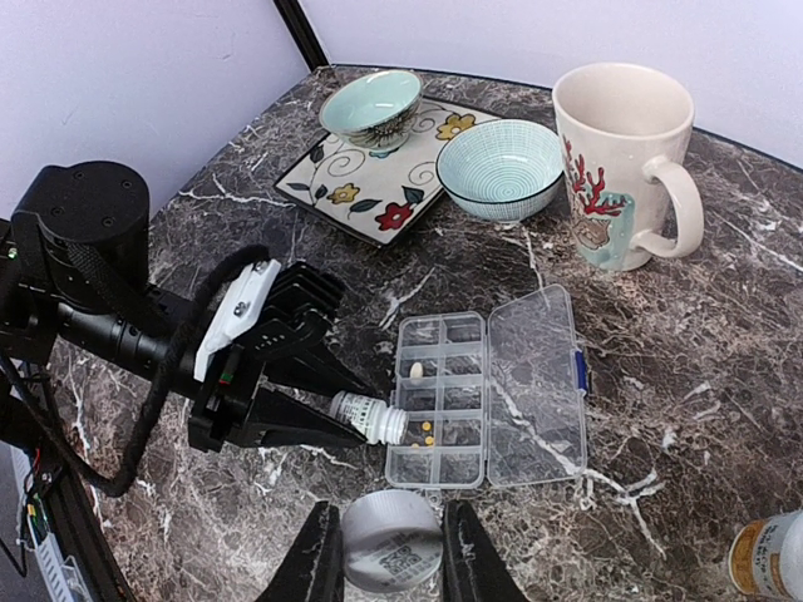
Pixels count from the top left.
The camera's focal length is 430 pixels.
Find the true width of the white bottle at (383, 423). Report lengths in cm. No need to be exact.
Around 2 cm, I'd say.

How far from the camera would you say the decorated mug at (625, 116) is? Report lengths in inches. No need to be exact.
Depth: 10 in.

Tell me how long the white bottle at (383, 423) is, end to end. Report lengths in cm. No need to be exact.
Around 5 cm, longest side.

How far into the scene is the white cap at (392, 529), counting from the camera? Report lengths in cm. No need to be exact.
8 cm from the camera.

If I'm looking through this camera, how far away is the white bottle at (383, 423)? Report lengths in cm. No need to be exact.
The white bottle at (383, 423) sits about 26 cm away.

